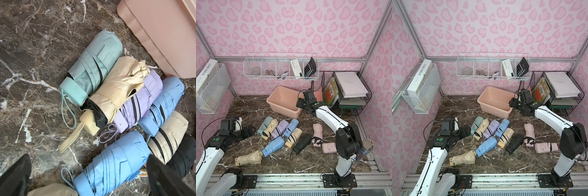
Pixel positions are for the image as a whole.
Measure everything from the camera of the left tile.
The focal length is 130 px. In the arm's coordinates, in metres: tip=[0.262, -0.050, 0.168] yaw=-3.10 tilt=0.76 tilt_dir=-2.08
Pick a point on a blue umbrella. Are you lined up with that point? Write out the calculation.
Blue umbrella: pixel (115, 162)
Spot straight below the gripper: (50, 130)
Error right in the image ≈ 0.117 m
Error up in the image ≈ -0.057 m
Image right, in the arm's axes = (cos(yaw), sin(yaw)) = (cos(-3.10), sin(-3.10)) = (-0.999, -0.042)
Image up, in the arm's axes = (-sin(yaw), cos(yaw)) = (0.042, -0.999)
Move = error right · image right + error up · image up = 0.117 · (-0.999, -0.042) + (-0.057) · (0.042, -0.999) = (-0.119, 0.052) m
Target = tip + move = (0.262, -0.050) + (-0.119, 0.052) = (0.143, 0.002) m
Distance to move = √((-0.119)² + 0.052²) = 0.130 m
Lined up (within 0.02 m)? 0.130 ≥ 0.02, so no
